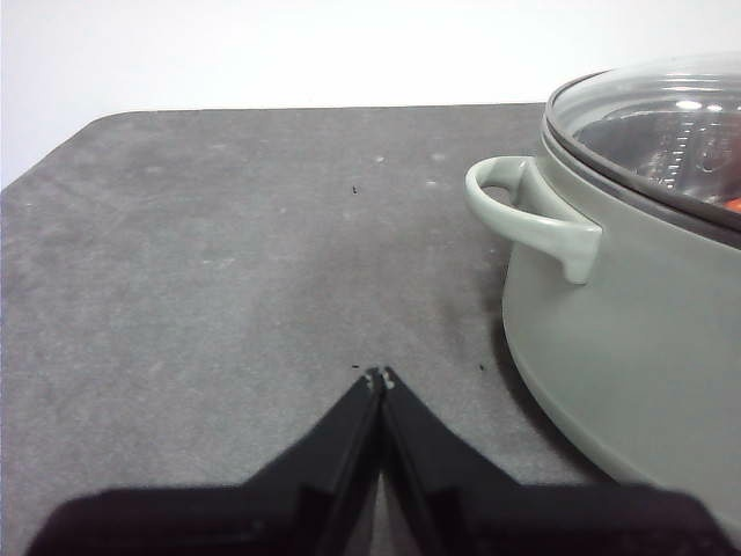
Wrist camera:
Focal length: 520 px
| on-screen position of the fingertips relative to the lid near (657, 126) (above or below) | Below. |
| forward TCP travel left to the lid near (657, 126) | 19.7 centimetres. |
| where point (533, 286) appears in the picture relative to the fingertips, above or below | Above. |
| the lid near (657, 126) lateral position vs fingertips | 15.8 centimetres to the right. |
